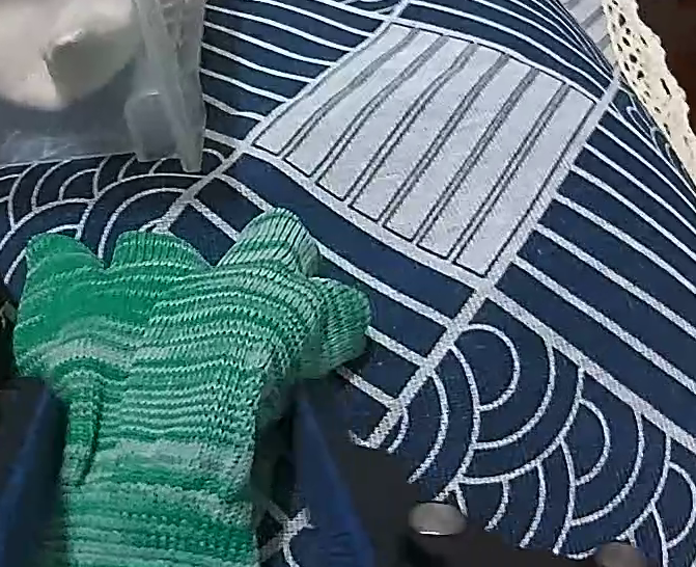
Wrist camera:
Relative to the camera, the cream cloth @ (32,22) sits at a depth of 4.8 inches.
As for the spot at pixel (533,342) and the green knitted glove @ (167,416), the farther away is the spot at pixel (533,342).
The spot at pixel (24,154) has a depth from the camera of 6.1 inches.
Given the spot at pixel (448,75) and the spot at pixel (649,91), the farther one from the lens is the spot at pixel (649,91).
Along the optical axis, the spot at pixel (365,108) is offset behind the spot at pixel (605,481) by 2.0 inches.
The spot at pixel (606,422) has a depth from the camera of 4.8 inches.
The distance separating the green knitted glove @ (167,416) and the spot at pixel (605,481) is roughly 3.4 inches.
